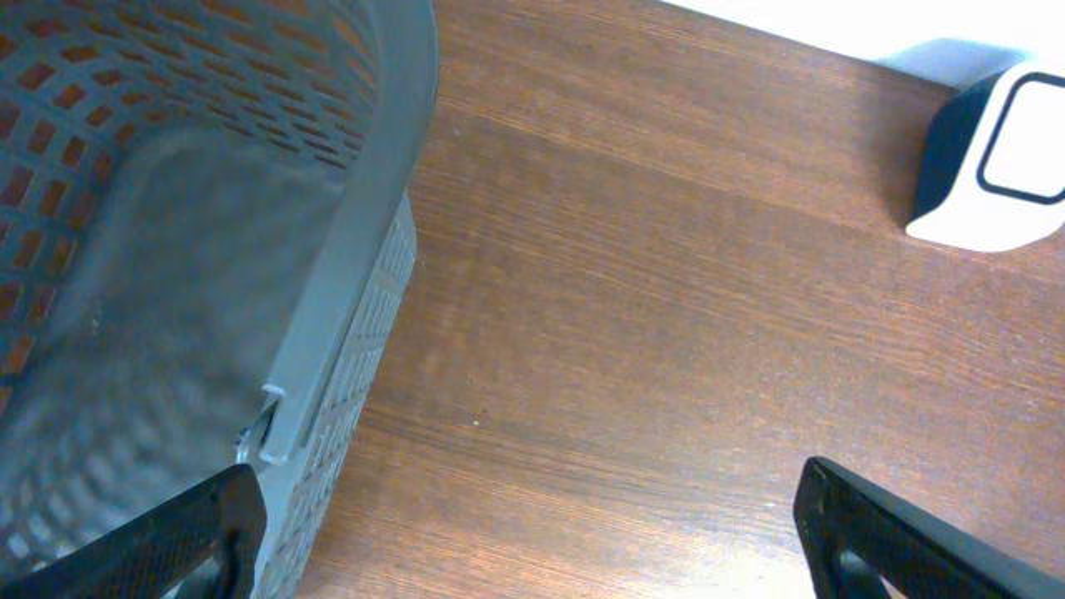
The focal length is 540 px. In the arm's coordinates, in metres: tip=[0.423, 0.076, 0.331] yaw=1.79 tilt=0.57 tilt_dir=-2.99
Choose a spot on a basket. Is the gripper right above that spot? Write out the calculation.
Basket: at (200, 217)
Going straight down, the gripper lands at: (513, 390)
Offset right in the picture ≈ -0.243 m
Offset up in the picture ≈ 0.131 m
Picture right, in the arm's axes = (cos(yaw), sin(yaw)) = (cos(1.79), sin(1.79)) = (-0.217, 0.976)
Picture up, in the arm's axes = (-sin(yaw), cos(yaw)) = (-0.976, -0.217)
Move = offset right × picture right + offset up × picture up = -0.243 × (-0.217, 0.976) + 0.131 × (-0.976, -0.217) = (-0.075, -0.266) m
New position = tip + move = (0.423, 0.076) + (-0.075, -0.266) = (0.348, -0.190) m
Length of the move = √((-0.075)² + (-0.266)²) = 0.276 m
Lined up (within 0.02 m)? 0.276 ≥ 0.02, so no
